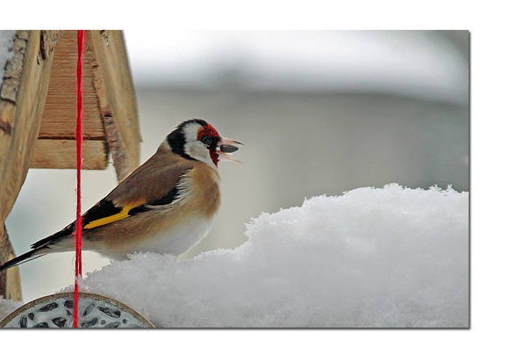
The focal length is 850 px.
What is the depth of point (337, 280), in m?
0.415
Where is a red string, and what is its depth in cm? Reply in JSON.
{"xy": [78, 179], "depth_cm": 39.8}
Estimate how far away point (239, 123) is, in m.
0.429
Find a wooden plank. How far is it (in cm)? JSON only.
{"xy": [15, 139], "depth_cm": 36.4}
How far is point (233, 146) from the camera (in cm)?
42.4
